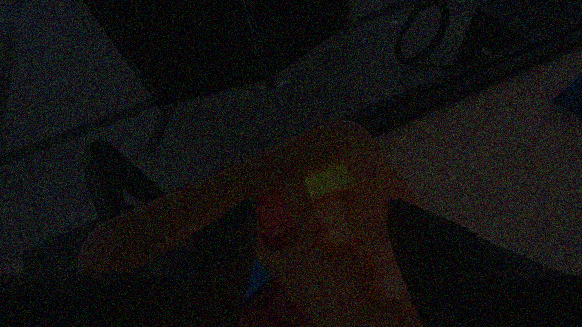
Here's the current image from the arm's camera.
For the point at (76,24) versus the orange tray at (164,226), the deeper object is the point at (76,24).
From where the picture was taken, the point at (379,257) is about 17.6 centimeters away.
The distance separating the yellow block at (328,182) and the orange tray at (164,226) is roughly 11.3 centimeters.
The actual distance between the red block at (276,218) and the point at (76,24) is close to 242.2 centimeters.
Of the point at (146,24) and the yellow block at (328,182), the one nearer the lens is the yellow block at (328,182).
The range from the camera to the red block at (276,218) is 19.8 centimeters.
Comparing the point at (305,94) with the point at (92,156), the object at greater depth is the point at (305,94).
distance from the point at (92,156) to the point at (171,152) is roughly 115.2 centimeters
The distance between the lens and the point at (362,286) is 19.7 centimeters.
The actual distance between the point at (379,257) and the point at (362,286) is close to 3.4 centimeters.
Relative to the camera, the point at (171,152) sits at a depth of 130.3 centimeters.
